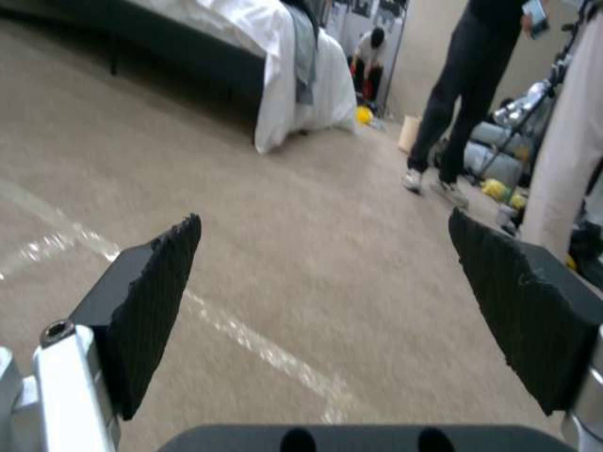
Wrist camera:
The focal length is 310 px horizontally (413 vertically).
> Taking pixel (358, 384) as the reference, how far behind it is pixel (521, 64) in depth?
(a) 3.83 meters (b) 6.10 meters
a
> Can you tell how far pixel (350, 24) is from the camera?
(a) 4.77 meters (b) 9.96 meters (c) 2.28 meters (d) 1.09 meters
a
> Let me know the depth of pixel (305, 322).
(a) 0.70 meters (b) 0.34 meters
a
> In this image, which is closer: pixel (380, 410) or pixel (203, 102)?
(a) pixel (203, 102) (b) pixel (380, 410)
b
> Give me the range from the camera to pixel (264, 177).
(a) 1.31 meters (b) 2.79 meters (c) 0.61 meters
a
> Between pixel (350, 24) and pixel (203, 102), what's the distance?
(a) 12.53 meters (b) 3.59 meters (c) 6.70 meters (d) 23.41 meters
b
